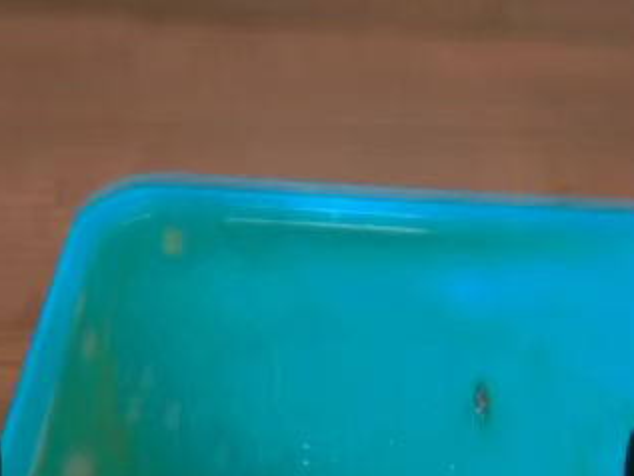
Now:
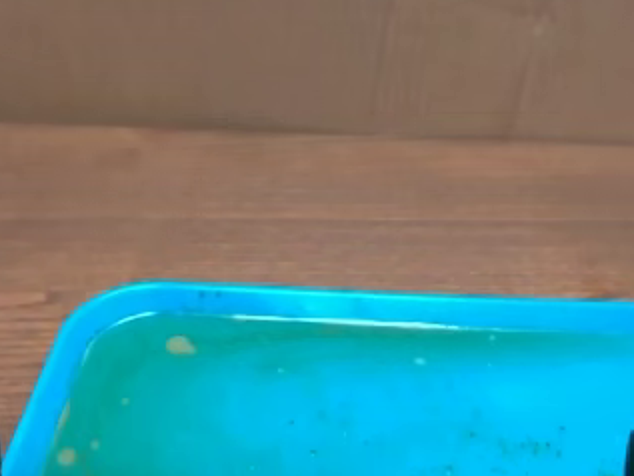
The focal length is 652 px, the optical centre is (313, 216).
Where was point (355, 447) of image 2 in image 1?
[329, 334]
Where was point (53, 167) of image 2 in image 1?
[50, 58]
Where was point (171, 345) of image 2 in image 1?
[169, 244]
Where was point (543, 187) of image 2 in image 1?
[524, 84]
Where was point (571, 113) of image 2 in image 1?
[560, 5]
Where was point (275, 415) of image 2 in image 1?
[262, 306]
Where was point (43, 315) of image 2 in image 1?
[54, 211]
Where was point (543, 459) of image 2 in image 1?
[488, 346]
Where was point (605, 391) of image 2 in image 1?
[550, 288]
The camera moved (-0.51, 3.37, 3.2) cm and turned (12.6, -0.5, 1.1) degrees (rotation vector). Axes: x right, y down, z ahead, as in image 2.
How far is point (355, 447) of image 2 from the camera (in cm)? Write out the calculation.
Match in image 1: (329, 334)
Lens distortion: small
Corrected for the turn = (329, 334) rotated by (-12.6, 0.5, -1.1) degrees = (340, 490)
Shift in y = 490 - 447 = 43 px
Pixels from centre = 490 - 216 = 274 px
Depth = (focal length · move down - pixels from centre · move ahead) / shift = (652 · 3.37 - 274 · 3.2) / 43 = (2197.24 - 876.8) / 43 = 1320.44 / 43 = 30.7 cm
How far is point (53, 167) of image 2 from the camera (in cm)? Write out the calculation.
Match in image 1: (50, 58)
Lens distortion: small
Corrected for the turn = (50, 58) rotated by (-12.6, 0.5, -1.1) degrees = (62, 209)
Shift in y = 209 - 167 = 42 px
Pixels from centre = 209 - 216 = -7 px
Depth = (focal length · move down - pixels from centre · move ahead) / shift = (652 · 3.37 - (-7) · 3.2) / 42 = (2197.24 - (-22.4)) / 42 = 2219.64 / 42 = 52.8 cm
